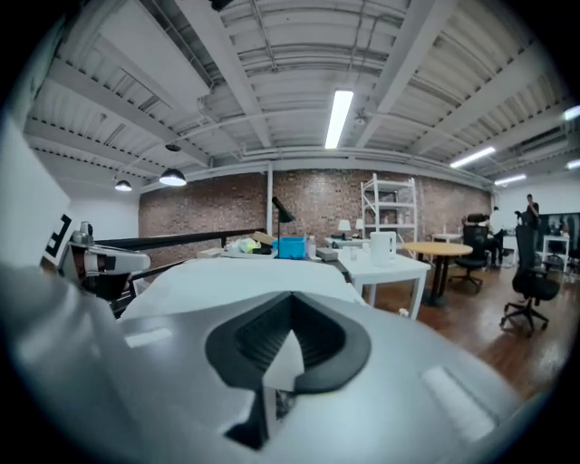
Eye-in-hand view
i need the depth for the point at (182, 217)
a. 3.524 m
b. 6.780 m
a
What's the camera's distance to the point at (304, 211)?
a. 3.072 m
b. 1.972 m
a
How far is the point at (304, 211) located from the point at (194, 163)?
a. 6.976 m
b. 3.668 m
b
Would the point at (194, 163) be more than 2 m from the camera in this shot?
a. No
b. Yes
b
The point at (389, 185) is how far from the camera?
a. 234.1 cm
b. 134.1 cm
a
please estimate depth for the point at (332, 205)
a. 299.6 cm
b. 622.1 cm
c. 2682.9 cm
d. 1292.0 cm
a
